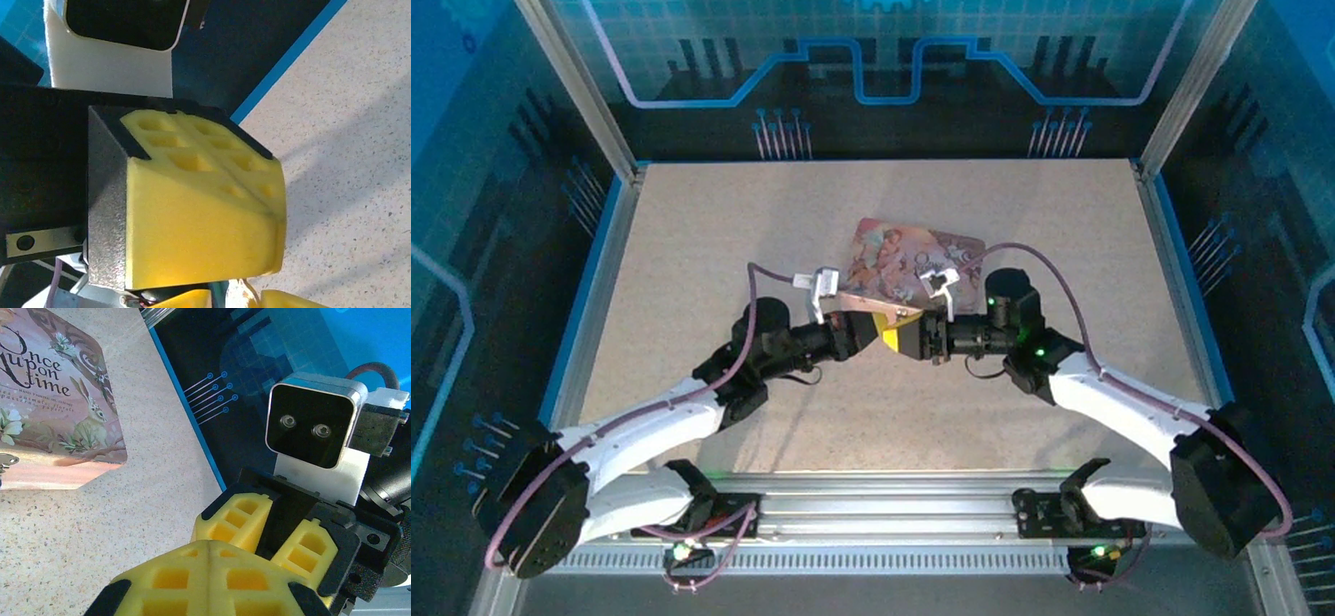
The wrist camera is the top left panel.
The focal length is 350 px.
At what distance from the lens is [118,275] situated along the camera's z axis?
91 mm

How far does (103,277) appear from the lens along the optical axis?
0.10 m

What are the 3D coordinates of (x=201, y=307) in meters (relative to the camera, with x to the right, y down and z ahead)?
(-0.001, 0.035, 0.077)

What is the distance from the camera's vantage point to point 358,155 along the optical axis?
0.38 metres

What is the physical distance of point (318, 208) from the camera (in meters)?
0.38

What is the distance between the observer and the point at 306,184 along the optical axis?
1.359 feet

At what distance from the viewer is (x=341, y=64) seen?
504mm

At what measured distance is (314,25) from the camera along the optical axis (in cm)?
65.7

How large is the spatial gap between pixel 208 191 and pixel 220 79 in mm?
646

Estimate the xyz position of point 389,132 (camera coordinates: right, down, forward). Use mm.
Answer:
(197, -24, 359)

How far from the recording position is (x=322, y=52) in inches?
22.28

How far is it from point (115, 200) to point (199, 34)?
24.36 inches

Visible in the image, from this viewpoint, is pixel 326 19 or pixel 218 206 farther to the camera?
pixel 326 19

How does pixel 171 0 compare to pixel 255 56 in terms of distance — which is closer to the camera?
pixel 171 0

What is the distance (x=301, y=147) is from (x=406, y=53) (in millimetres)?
169

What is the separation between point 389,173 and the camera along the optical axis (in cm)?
32.9

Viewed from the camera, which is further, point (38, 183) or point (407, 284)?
point (407, 284)

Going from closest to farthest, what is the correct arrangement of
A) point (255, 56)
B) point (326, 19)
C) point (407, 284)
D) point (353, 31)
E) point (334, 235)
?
point (407, 284) < point (334, 235) < point (353, 31) < point (326, 19) < point (255, 56)

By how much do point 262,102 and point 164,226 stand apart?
1.879 ft

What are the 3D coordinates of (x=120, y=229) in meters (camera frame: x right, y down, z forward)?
(-0.022, 0.019, 0.089)

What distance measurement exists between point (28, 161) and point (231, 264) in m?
0.08

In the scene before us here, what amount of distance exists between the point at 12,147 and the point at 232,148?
7.1 centimetres

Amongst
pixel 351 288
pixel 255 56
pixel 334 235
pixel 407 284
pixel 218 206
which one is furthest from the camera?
pixel 255 56
